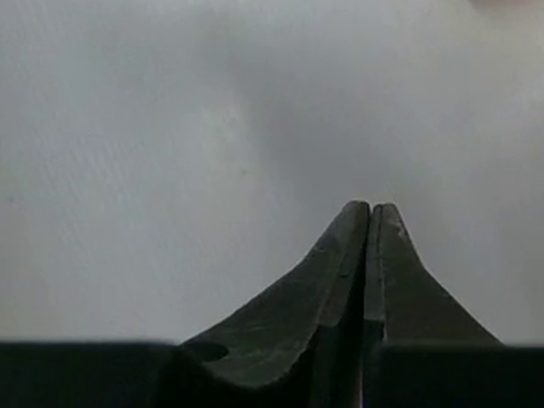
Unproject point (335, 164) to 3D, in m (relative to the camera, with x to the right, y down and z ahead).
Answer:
(0.030, -0.019, 0.343)

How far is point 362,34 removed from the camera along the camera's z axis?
0.351 metres

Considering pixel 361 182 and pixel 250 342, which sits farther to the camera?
pixel 361 182

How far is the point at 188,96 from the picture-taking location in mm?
347

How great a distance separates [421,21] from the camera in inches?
13.87

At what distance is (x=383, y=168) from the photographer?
1.124ft

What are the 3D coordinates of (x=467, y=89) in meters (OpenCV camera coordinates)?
(0.097, -0.057, 0.348)

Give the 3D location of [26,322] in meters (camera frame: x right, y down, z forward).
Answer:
(-0.102, 0.049, 0.334)

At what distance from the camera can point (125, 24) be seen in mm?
352

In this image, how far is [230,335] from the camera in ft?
0.280

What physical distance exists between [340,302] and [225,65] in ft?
0.874

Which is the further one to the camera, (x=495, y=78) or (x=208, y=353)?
(x=495, y=78)

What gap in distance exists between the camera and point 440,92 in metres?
0.347

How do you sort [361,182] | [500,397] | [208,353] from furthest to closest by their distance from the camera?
[361,182] → [208,353] → [500,397]

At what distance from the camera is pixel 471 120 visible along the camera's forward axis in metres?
0.346

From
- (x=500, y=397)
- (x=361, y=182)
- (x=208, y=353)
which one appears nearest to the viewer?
(x=500, y=397)

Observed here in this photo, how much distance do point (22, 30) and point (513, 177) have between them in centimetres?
24.2

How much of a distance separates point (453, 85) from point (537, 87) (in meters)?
0.045

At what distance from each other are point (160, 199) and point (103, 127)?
42 mm

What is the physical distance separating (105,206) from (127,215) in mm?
11

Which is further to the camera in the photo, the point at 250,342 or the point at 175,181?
the point at 175,181

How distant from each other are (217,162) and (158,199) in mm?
31

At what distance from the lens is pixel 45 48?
1.148 feet
